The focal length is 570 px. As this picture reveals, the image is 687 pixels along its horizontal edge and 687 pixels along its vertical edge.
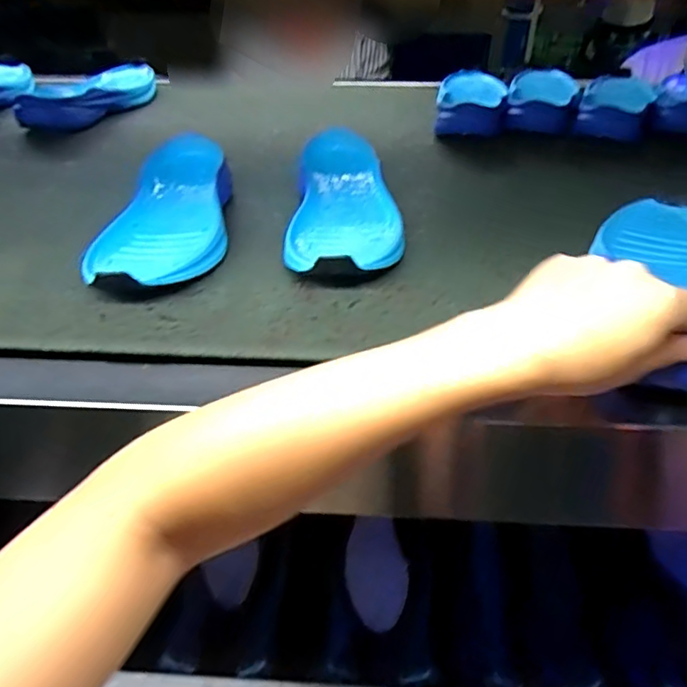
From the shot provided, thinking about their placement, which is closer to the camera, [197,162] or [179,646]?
[197,162]

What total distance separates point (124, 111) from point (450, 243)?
0.590 m

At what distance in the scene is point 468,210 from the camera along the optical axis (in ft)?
2.005

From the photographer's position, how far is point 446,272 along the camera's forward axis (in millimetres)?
489

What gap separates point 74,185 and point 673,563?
2.799 feet

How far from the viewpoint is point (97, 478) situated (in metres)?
0.260

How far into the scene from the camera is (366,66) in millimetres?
1488

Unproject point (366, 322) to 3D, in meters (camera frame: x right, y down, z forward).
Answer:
(0.017, -0.015, 0.414)

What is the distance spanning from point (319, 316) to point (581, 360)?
0.203m

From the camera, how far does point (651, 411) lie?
34.3 centimetres

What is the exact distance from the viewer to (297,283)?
1.505 feet

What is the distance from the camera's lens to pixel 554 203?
0.670 metres

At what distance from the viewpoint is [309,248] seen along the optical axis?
474 millimetres

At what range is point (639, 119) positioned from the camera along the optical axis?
0.715m

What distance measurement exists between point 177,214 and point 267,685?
19.60 inches

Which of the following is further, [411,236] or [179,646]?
[179,646]

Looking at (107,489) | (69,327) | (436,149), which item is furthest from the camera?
(436,149)

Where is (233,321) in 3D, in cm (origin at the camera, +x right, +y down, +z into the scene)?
(-8.0, -1.6, 41.5)

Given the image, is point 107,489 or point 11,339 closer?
point 107,489

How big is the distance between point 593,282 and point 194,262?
0.298 meters

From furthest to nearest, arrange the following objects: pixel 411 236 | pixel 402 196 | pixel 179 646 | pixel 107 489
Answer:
pixel 179 646, pixel 402 196, pixel 411 236, pixel 107 489

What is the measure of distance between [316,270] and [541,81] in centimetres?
66.2

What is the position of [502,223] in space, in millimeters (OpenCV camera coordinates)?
(167, -125, 602)
